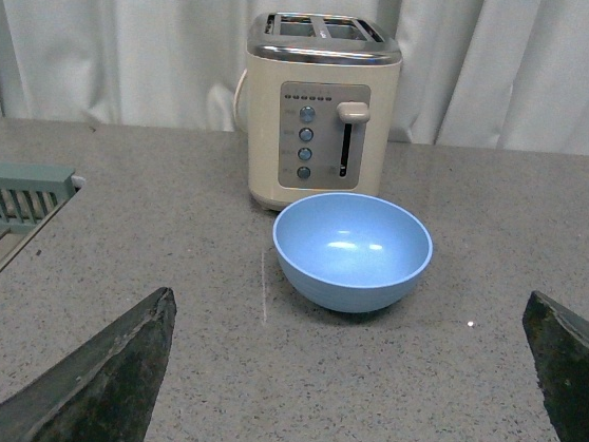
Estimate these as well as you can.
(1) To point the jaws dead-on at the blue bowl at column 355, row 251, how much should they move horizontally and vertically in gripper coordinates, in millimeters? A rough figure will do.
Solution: right: 39; down: 167
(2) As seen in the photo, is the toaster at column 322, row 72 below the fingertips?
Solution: no
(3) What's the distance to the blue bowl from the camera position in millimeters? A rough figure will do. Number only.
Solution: 423
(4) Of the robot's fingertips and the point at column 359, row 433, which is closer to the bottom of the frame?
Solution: the point at column 359, row 433
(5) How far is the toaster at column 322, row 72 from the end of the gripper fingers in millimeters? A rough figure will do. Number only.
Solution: 332
